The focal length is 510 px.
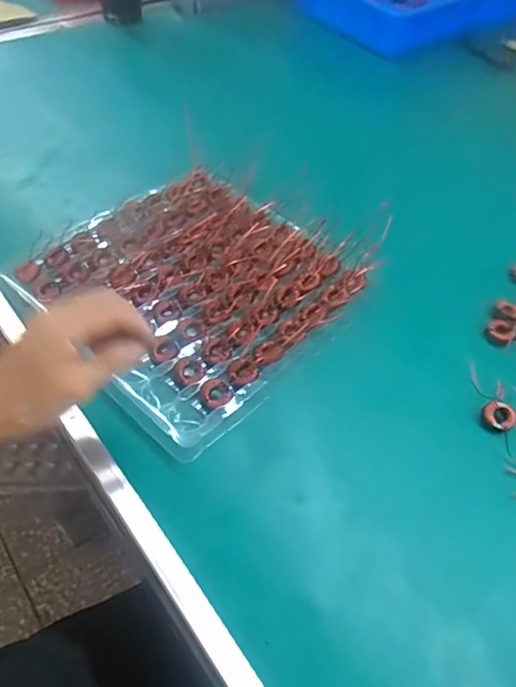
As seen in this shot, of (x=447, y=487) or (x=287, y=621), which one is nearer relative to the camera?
(x=287, y=621)

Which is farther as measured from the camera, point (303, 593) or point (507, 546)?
point (507, 546)

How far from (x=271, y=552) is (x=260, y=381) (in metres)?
0.14

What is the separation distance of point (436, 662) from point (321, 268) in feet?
1.17

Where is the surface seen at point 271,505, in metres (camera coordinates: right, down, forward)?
(0.010, 0.126, 0.391)

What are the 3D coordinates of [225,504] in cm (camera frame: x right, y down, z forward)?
(-2.6, 12.5, 38.9)

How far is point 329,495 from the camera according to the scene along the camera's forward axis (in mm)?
403

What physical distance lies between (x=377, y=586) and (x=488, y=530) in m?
0.10

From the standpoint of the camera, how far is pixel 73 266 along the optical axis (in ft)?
1.68

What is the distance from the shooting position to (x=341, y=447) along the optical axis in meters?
0.43

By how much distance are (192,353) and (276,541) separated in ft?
0.58

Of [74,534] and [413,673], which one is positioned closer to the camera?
[413,673]

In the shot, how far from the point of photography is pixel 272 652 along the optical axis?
1.086ft

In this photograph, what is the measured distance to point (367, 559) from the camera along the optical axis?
37.4cm

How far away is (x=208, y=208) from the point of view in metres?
0.59

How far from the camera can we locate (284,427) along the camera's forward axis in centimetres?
43.4

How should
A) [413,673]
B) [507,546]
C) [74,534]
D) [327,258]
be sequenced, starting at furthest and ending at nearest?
[74,534], [327,258], [507,546], [413,673]

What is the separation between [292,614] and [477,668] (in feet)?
0.43

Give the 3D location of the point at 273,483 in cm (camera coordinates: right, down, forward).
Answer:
(1.2, 11.2, 40.3)

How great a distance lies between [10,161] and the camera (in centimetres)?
65.4

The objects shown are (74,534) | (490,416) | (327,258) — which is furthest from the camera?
(74,534)

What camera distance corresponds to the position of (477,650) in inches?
13.77

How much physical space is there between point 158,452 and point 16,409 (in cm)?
13.1
